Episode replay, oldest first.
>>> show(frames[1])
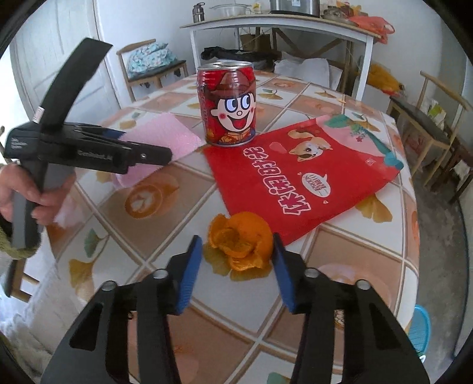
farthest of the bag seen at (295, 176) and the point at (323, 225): the bag seen at (295, 176)
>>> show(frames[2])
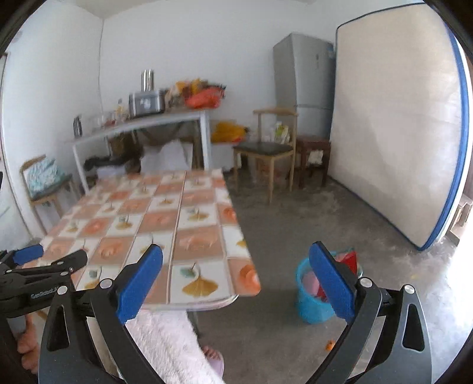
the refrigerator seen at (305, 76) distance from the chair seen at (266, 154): 1.167 m
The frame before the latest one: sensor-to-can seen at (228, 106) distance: 0.167 m
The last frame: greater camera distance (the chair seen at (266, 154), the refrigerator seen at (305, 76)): the refrigerator
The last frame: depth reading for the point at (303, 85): 1.609 m
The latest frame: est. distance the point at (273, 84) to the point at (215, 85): 0.844 m
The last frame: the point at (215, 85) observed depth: 1.867 m
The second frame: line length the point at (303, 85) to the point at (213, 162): 1.334 m
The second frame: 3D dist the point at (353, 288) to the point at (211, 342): 0.690 m
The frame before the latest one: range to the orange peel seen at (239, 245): 0.115 m
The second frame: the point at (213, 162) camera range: 2.027 m
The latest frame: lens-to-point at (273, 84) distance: 2.131 m
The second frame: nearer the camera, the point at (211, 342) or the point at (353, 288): the point at (353, 288)
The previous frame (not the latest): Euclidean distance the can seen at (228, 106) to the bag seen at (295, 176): 0.097 m
